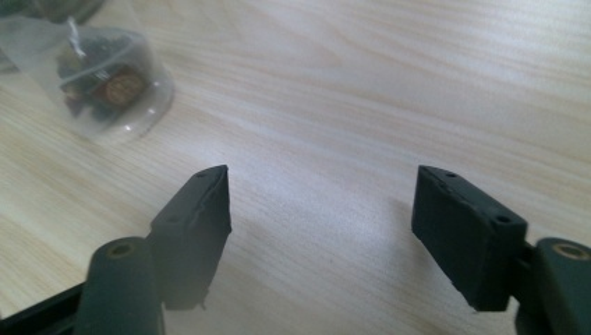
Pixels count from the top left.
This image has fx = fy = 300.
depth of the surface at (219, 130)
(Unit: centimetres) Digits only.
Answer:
14.1
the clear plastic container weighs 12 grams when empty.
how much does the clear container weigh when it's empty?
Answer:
it weighs 12 grams when empty.
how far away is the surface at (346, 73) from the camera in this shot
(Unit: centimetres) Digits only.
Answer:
14.9
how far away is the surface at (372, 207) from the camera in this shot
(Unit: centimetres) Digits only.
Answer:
12.0
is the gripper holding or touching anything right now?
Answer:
no, the gripper is open with nothing between its fingers.
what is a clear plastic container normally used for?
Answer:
holding or storing things
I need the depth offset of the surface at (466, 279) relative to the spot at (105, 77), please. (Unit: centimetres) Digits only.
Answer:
-5.4
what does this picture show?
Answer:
two dark gripper fingers over a light wood-grain surface, with a clear plastic container holding some small dark items at the upper left.
